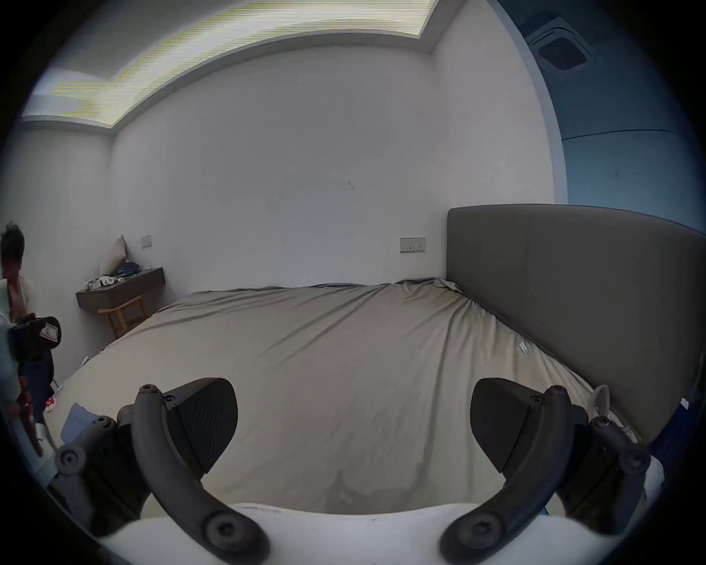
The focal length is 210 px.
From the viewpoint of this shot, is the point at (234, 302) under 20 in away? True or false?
false
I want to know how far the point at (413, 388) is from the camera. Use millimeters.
approx. 494 mm
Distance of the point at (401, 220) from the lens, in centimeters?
approx. 129.8 cm
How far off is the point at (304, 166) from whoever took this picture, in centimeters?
approx. 116.9 cm
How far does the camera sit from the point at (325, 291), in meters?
approx. 1.291 m
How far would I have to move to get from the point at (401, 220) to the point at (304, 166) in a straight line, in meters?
approx. 0.714 m
